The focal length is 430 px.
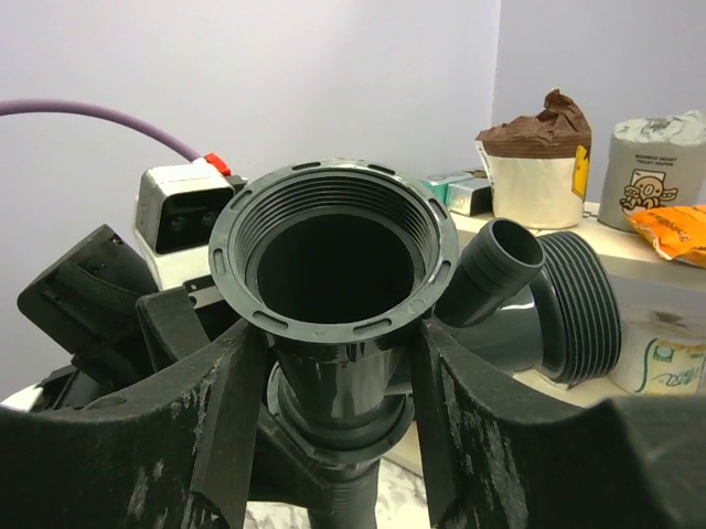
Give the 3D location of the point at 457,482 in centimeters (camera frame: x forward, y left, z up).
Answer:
(8.4, -2.0, -4.2)

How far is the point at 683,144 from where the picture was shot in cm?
47.6

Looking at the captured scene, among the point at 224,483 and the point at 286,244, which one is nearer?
the point at 224,483

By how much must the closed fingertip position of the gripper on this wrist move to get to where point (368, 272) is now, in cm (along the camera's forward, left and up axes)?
(1.2, -1.1, 1.7)

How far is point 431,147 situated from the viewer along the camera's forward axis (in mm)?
802

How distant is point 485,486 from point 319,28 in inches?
26.44

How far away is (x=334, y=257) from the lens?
16.0 centimetres

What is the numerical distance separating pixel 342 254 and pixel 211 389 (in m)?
0.078

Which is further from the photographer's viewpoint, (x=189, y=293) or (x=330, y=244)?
(x=189, y=293)

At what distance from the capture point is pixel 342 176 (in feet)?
0.463

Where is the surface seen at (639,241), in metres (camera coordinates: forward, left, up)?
(0.490, -0.324, 0.029)

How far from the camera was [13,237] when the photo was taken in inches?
19.43

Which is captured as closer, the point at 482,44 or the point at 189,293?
the point at 189,293

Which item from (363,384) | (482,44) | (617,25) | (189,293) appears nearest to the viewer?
(363,384)

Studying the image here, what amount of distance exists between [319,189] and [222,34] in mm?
516

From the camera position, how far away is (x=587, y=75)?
2.451ft

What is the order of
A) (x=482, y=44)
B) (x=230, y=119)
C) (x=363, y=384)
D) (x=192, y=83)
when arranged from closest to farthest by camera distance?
(x=363, y=384)
(x=192, y=83)
(x=230, y=119)
(x=482, y=44)

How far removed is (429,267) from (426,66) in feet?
2.345

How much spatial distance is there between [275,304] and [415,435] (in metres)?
0.689

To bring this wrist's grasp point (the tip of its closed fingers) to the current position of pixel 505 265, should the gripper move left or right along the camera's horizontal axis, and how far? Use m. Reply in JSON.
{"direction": "right", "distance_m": 0.054}

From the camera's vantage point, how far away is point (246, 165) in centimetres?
61.8

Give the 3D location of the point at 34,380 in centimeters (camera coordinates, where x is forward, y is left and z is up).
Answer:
(54.5, 40.9, -14.5)

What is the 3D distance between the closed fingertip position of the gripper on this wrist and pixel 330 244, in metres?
0.029

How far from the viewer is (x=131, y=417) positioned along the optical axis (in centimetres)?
6.5

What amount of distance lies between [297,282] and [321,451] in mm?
82

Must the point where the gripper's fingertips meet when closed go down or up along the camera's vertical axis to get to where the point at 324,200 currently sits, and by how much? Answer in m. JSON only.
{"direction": "up", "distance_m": 0.042}

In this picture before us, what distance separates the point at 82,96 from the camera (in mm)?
489
